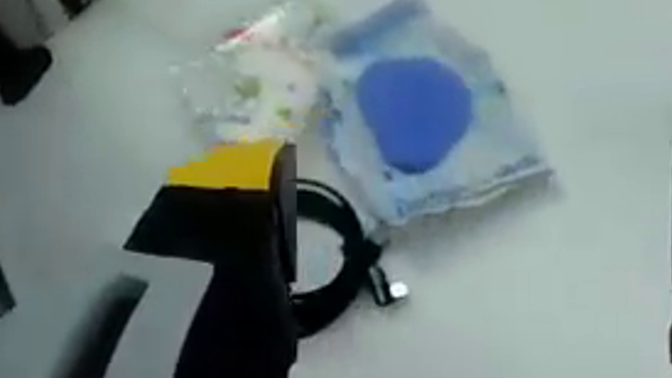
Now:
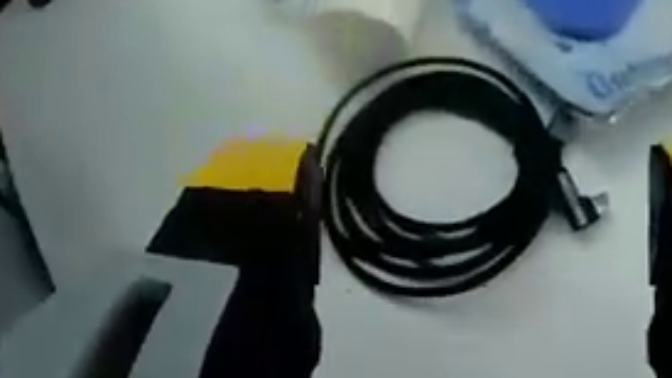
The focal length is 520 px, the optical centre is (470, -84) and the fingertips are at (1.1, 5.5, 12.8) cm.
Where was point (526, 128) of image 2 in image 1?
[353, 234]
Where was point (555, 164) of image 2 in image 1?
[371, 260]
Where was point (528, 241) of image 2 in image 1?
[338, 315]
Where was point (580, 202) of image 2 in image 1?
[382, 288]
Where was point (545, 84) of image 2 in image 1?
[370, 204]
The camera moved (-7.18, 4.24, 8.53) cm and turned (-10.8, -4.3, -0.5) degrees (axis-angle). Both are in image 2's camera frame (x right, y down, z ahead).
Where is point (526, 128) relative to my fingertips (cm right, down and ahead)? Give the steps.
Same point in image 1: (353, 234)
Lens distortion: too large to triangulate
Estimated depth ≈ 20.1 cm
Right of the camera ≈ 2.3 cm
Down from the camera ≈ 8.8 cm
From the fingertips = (right, down, depth) − fingertips = (2.3, 8.8, 20.1) − (1.1, 5.5, 12.8) = (1.2, 3.3, 7.3) cm
Between the fingers? no
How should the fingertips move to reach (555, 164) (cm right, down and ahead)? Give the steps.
Same point in image 1: (371, 260)
Lens distortion: too large to triangulate
Estimated depth ≈ 18.5 cm
Right of the camera ≈ 3.3 cm
Down from the camera ≈ 9.7 cm
From the fingertips = (right, down, depth) − fingertips = (3.3, 9.7, 18.5) − (1.1, 5.5, 12.8) = (2.2, 4.2, 5.7) cm
Between the fingers? no
